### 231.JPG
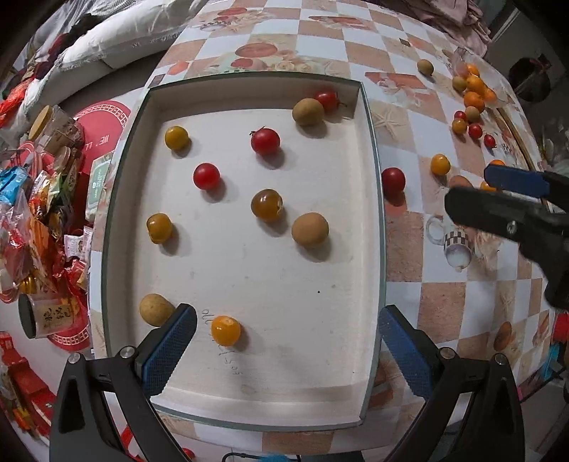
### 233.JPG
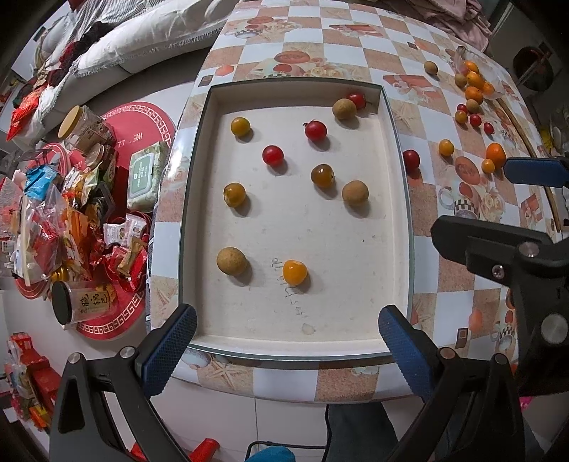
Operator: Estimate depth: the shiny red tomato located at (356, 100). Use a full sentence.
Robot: The camera sees the shiny red tomato located at (356, 100) at a depth of 21.0 cm.
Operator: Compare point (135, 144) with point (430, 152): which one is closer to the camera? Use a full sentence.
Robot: Checking point (135, 144) against point (430, 152), the one with less depth is point (430, 152).
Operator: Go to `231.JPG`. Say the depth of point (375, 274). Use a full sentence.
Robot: Point (375, 274) sits 14.3 cm from the camera.
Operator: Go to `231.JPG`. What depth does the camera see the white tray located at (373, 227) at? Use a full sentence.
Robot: Measured from the camera, the white tray located at (373, 227) is 14.9 cm away.
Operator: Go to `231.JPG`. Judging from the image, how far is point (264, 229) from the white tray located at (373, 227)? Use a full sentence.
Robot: The distance from point (264, 229) to the white tray located at (373, 227) is 8.1 cm.
